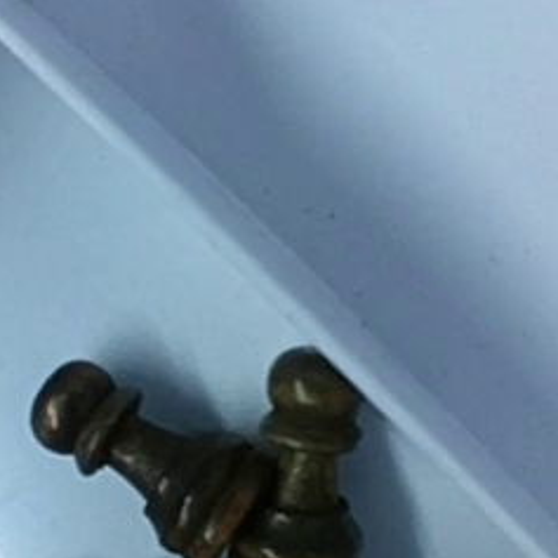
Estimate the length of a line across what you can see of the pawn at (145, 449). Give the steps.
Physical size ~ 2.7 cm
Opposite edges: (51, 380), (244, 523)
Apparent size = sqrt((244 - 51)**2 + (523 - 380)**2) = 240 px
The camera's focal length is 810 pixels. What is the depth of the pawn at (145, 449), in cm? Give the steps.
Distance = focal length * physical size / apparent size = 810 * 2.7 / 240 = 9.1 cm
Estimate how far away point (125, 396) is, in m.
0.091
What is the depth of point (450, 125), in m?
0.090
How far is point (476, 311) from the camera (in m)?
0.094
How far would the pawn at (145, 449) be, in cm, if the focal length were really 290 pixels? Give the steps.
Distance = focal length * physical size / apparent size = 290 * 2.7 / 240 = 3.3 cm
